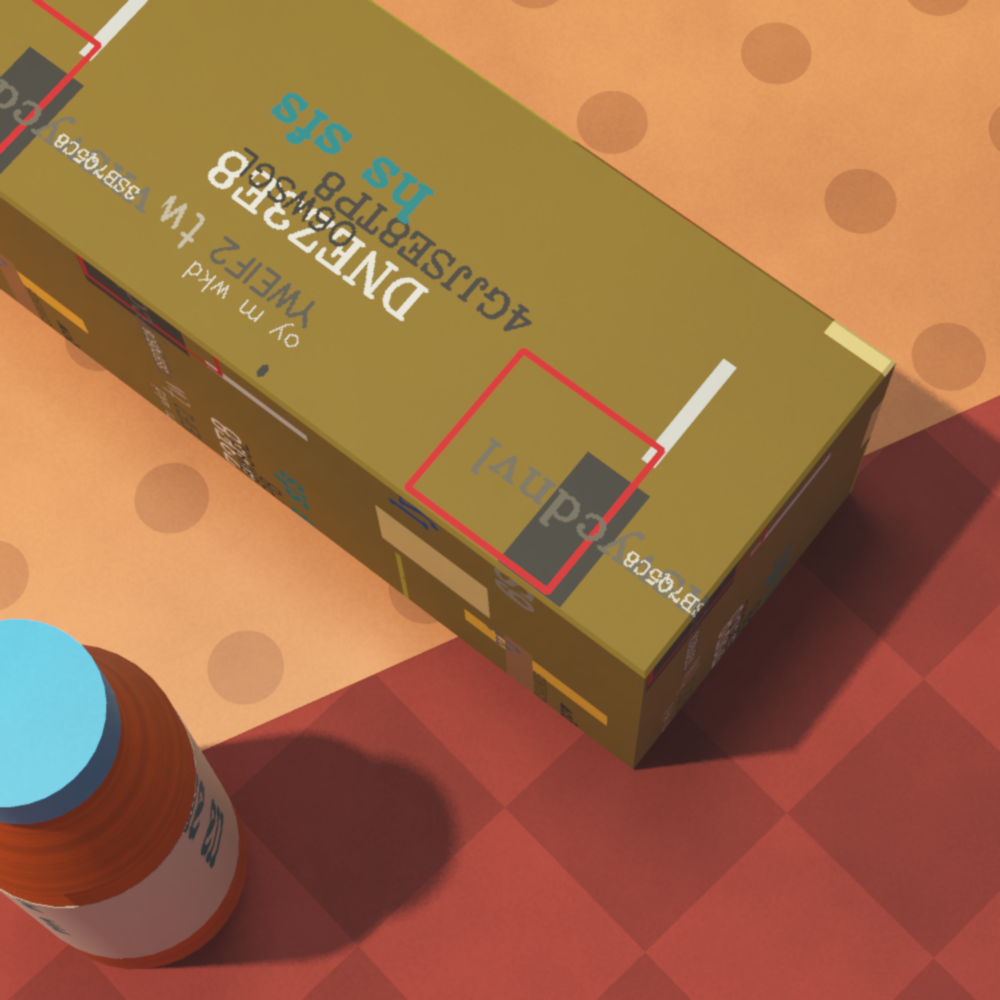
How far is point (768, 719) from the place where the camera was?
19.29 inches

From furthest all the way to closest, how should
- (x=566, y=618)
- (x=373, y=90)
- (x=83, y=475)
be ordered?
1. (x=83, y=475)
2. (x=373, y=90)
3. (x=566, y=618)

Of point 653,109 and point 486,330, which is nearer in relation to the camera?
point 486,330

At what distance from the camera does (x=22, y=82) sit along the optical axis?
0.461 metres

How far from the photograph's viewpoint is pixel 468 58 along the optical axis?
54.3 centimetres

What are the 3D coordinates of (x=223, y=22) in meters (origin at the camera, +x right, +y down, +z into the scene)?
(-0.054, -0.094, 0.464)

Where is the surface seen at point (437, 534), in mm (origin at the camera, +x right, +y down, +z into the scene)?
(-12, 6, 436)

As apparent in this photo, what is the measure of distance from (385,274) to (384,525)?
4.9 cm

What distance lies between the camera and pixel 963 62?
1.770 feet

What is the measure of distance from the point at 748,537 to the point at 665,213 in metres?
0.066

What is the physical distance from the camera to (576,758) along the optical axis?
19.21 inches

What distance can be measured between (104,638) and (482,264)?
121 millimetres

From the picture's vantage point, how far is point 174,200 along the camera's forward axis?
1.481 ft

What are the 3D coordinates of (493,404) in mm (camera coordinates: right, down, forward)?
(-1, -18, 436)

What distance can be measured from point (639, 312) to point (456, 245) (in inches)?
1.46

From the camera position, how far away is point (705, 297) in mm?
442

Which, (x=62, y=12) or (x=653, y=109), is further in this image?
(x=653, y=109)

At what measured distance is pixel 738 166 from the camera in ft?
1.746

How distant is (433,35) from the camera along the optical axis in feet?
1.788

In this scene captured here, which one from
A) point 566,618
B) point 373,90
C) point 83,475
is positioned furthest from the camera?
point 83,475

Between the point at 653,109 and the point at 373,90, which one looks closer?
the point at 373,90

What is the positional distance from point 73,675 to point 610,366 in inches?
4.84

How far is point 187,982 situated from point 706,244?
179 millimetres
